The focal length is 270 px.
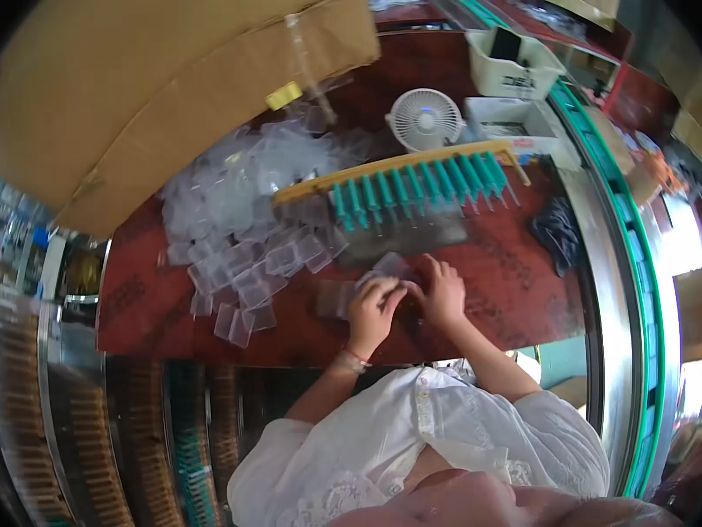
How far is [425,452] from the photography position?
0.214 metres

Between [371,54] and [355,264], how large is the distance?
1.364ft

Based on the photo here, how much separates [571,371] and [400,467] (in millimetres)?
1617

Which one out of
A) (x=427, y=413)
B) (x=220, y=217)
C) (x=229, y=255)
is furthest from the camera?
(x=229, y=255)

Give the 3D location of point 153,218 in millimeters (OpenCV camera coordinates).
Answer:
(-481, -116, 526)

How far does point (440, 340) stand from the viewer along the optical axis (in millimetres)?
490

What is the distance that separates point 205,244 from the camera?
1.999 feet

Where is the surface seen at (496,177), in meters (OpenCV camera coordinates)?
(0.270, -0.162, 0.434)

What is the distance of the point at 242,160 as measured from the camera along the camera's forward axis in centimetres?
52.3

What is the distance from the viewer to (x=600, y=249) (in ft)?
1.464

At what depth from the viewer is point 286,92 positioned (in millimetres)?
356

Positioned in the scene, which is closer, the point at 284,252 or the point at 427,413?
the point at 427,413

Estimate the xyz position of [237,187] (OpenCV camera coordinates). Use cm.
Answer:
(-24.5, -16.6, 53.5)

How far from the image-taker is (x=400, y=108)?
517 millimetres

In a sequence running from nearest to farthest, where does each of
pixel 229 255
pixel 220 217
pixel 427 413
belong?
1. pixel 427 413
2. pixel 220 217
3. pixel 229 255

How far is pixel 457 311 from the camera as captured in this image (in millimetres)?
448

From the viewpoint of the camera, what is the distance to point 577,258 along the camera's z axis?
1.532 feet

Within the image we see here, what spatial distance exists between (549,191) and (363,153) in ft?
1.675

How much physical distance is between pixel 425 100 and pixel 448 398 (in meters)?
0.566

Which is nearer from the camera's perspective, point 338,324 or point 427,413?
point 427,413

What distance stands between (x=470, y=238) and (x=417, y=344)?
10.19 inches

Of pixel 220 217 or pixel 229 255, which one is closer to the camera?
pixel 220 217

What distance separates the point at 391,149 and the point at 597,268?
0.626m
